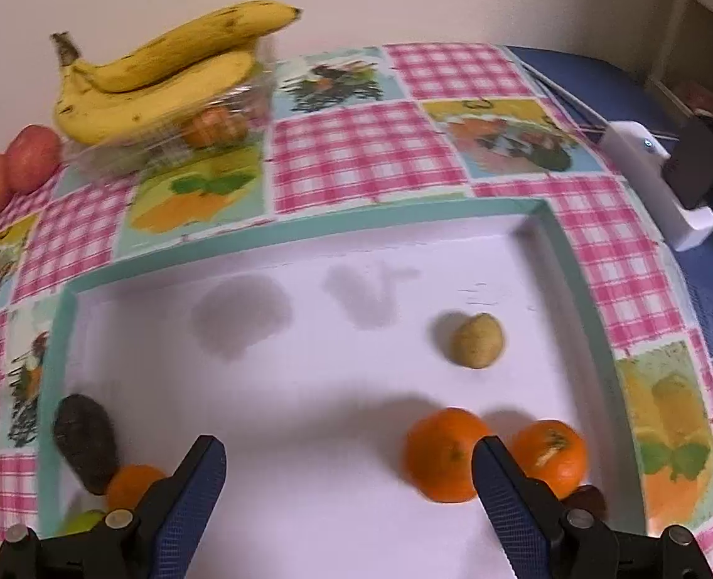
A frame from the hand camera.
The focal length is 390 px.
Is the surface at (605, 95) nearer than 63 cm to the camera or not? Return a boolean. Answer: true
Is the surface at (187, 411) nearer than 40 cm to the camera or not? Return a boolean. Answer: true
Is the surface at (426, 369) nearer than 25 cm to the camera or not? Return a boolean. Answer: true
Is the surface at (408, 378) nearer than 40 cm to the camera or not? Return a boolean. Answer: true
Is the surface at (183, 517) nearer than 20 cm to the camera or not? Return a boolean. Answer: true
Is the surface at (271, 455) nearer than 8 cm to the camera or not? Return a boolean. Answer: false
